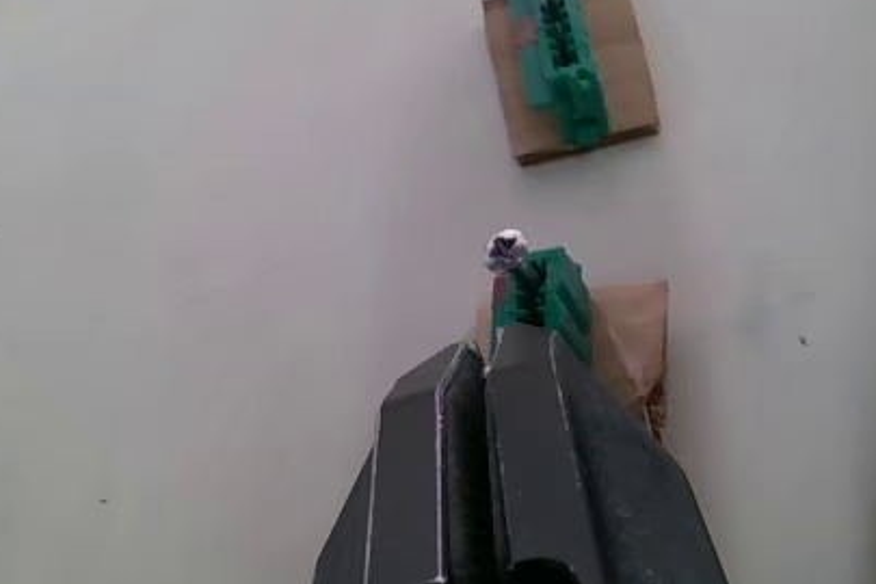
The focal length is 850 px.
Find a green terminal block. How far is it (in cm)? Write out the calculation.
Position in the image: (561, 78)
Endpoints: (518, 36), (586, 19)
Size in the image = √((586 − 518)² + (36 − 19)²) = 70 px
Real size ≈ 1.2 cm
Distance from the camera = focal length × real size / size in the image = 850 × 1.2 / 70 = 14.6 cm
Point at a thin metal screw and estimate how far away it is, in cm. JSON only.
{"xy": [509, 249], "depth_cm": 10.3}
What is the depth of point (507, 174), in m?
0.14
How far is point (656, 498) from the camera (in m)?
0.07
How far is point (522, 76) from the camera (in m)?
0.15
